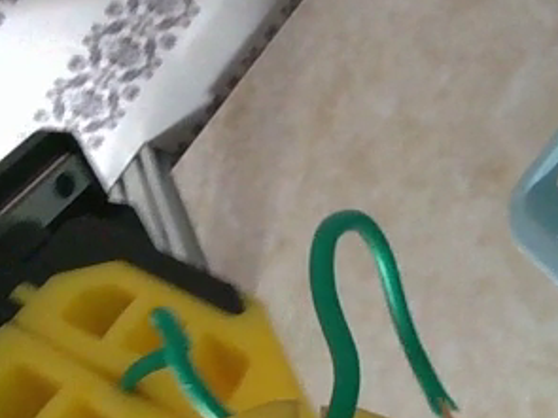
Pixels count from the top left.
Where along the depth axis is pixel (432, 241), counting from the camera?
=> 403 millimetres
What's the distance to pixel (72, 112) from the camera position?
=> 667 millimetres
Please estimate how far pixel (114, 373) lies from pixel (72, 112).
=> 578 millimetres
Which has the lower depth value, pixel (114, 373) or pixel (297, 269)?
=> pixel (114, 373)
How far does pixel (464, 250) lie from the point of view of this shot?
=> 385 millimetres
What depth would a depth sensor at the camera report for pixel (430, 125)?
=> 436 millimetres
